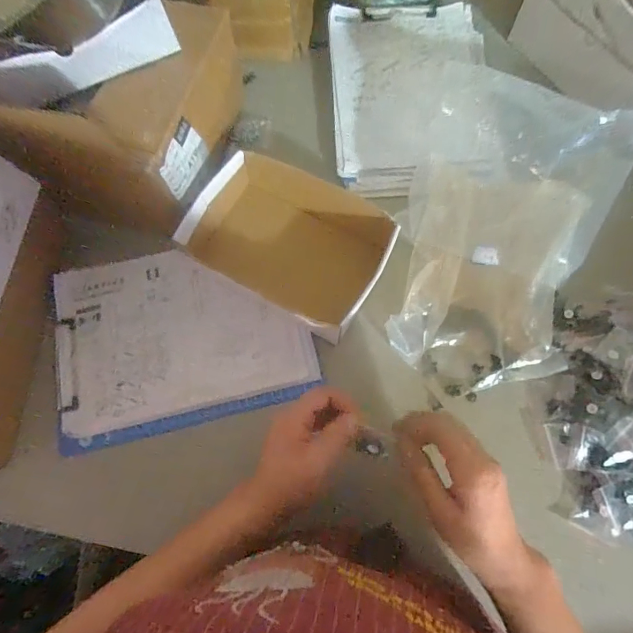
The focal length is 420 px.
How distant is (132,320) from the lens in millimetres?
520

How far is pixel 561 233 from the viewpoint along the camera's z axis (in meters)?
0.456

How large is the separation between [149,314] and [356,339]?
26.1 cm

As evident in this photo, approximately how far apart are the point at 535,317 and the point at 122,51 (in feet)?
1.782

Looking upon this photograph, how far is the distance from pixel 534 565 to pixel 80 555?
0.520 meters

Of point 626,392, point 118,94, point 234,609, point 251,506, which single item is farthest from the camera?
point 118,94

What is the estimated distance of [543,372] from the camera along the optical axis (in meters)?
0.469

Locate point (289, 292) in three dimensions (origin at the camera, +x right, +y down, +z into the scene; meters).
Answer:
(-0.034, -0.031, 0.530)

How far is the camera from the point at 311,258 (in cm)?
53.4

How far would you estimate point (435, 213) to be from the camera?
20.30 inches

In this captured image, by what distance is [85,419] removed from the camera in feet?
1.583

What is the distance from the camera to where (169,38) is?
482mm

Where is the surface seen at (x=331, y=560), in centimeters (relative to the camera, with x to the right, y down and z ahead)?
(1.0, 17.1, 29.3)

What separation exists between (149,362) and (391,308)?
304 millimetres

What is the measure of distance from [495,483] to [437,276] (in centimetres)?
23.6

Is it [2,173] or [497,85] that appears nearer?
[2,173]

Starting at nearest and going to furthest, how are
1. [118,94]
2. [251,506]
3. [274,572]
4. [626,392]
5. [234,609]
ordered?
[234,609] → [274,572] → [251,506] → [626,392] → [118,94]

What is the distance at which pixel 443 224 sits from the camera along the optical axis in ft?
1.679

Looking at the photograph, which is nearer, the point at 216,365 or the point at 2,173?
the point at 2,173

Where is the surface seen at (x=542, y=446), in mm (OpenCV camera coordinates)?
(254, 147, 470)

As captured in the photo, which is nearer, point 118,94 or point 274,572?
point 274,572

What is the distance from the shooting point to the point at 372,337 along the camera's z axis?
510 millimetres

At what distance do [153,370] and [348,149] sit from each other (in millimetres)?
396
